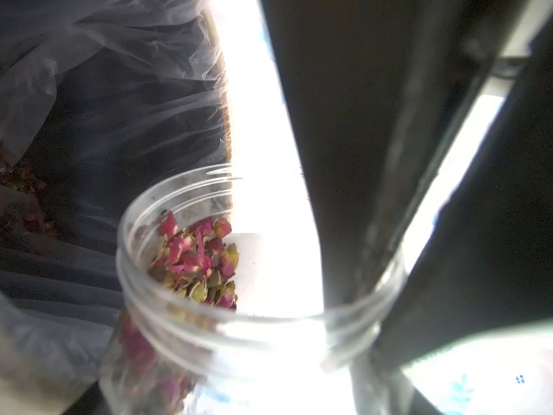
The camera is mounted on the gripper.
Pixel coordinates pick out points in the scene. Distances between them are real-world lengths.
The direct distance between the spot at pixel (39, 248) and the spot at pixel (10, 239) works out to 34 millimeters.
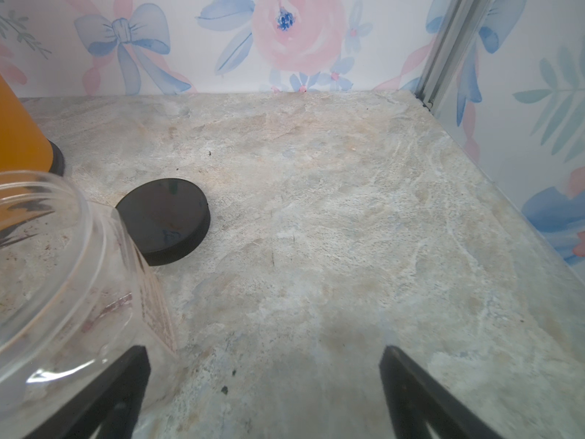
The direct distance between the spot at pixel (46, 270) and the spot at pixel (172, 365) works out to 141 millimeters.
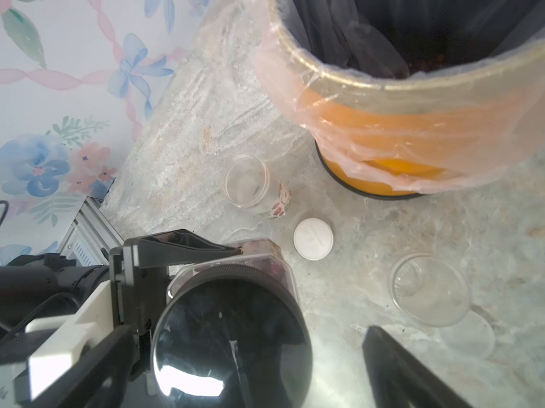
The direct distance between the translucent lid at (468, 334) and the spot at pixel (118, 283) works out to 408 millimeters.
